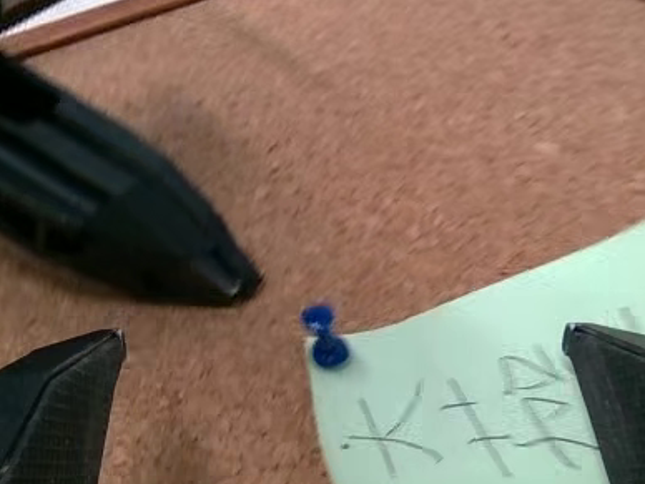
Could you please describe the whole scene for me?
A brown, speckled cork surface fills most of the view, with a pale green sheet of handwritten paper at the lower right and a blue pushpin at its corner. A dark, tapered object reaches in from the upper left. Black gripper fingers are visible at the lower left and right edges.
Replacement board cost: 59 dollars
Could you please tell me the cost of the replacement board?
It's 59 dollars.
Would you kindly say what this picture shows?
It shows a blue pushpin at the corner of a pale green piece of paper with handwriting on a brown cork surface.
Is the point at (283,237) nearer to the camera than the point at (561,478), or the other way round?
I'd say the point at (561,478).
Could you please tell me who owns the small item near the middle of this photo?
Sorry, the photo can't show that.
